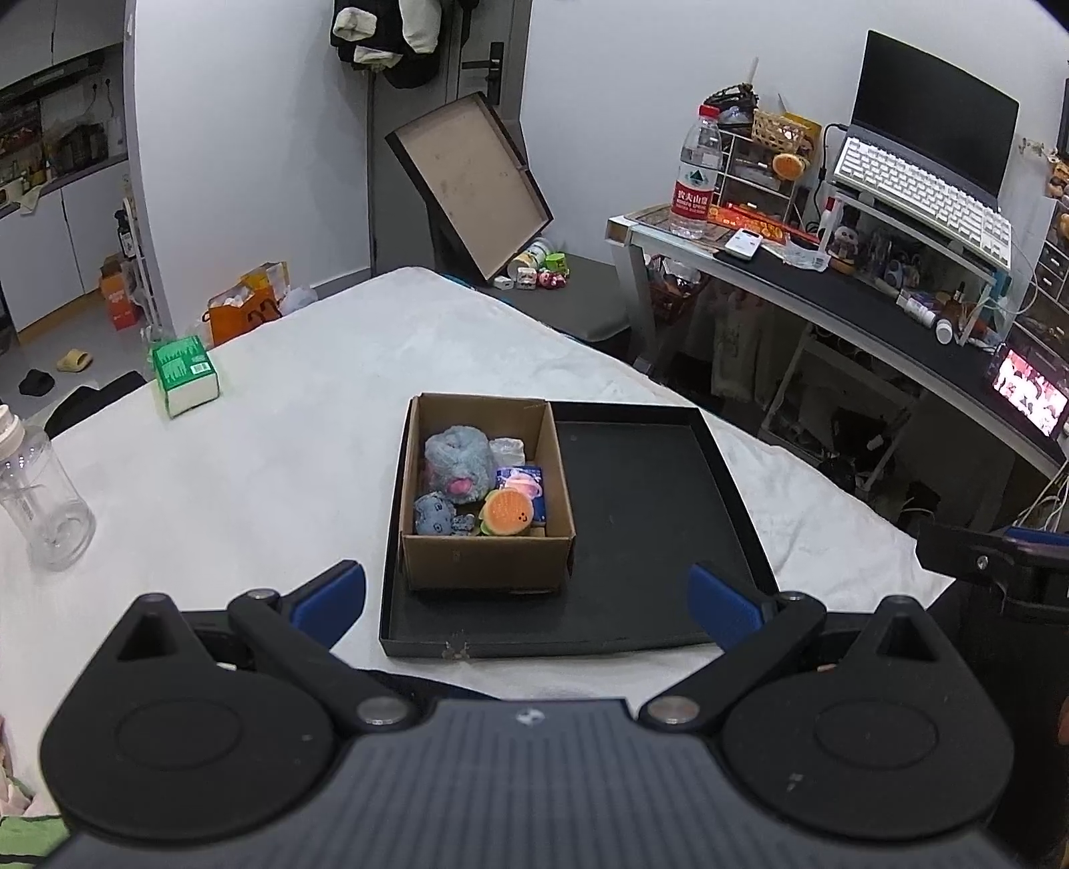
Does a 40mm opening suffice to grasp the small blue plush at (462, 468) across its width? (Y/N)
N
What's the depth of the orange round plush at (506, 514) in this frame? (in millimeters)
It's about 497mm away.
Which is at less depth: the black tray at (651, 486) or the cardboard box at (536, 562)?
The cardboard box is closer.
